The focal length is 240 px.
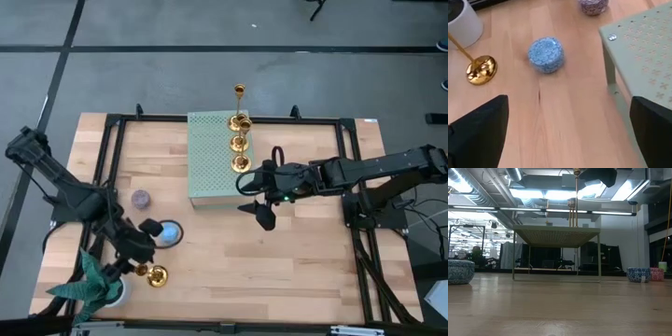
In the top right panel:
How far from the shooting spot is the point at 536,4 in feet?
1.781

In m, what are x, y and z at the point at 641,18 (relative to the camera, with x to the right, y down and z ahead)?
(0.096, -0.077, 0.281)

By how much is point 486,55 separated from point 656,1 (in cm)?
36.2

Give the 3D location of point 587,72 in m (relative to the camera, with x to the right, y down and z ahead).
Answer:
(0.048, -0.022, 0.423)

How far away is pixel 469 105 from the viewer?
0.443 metres

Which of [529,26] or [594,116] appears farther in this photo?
[529,26]

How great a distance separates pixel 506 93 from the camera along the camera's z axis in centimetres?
43.9

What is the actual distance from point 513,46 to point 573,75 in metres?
0.152

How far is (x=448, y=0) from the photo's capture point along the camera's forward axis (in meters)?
0.485

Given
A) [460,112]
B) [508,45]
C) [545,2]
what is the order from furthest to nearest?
[545,2]
[508,45]
[460,112]

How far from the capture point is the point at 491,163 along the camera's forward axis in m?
0.086

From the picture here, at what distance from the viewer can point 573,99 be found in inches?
15.83

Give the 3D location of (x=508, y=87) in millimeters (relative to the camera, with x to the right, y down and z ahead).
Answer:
(-96, 6, 444)

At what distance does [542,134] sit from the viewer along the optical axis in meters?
0.384

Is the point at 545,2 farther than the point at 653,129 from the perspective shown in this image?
Yes

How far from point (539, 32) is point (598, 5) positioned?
132mm

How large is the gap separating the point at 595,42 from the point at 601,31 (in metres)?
0.166

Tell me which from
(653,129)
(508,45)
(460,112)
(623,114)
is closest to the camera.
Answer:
(653,129)

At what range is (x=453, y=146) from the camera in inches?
2.41

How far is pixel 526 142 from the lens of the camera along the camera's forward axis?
384 mm

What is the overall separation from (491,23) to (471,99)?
19.7 centimetres

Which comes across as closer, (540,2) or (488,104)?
(488,104)

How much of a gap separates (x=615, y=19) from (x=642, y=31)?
8.14 inches
